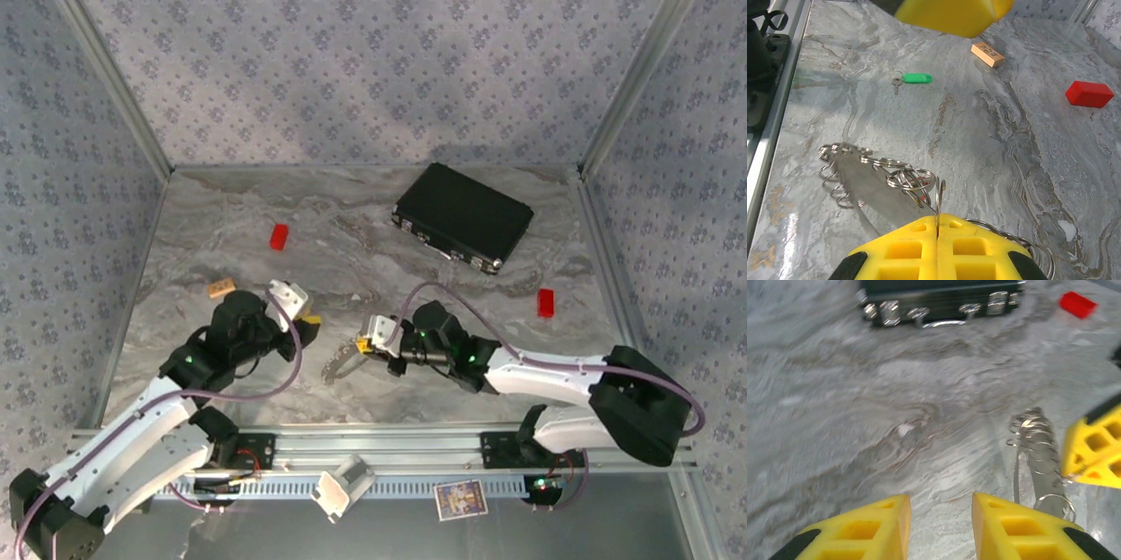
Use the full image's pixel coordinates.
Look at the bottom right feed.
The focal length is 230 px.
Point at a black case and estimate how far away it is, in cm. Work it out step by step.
Position in the image: (940, 298)
Edges: (858, 303), (1020, 303)
Apparent span = 1020 − 858 = 162 px
Physical span ≈ 29.5 cm
Distance from the camera = focal length × physical span ÷ apparent span = 230 × 29.5 ÷ 162 = 41.9 cm
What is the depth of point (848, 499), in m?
0.260
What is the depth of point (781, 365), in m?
0.378
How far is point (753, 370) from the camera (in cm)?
36.9
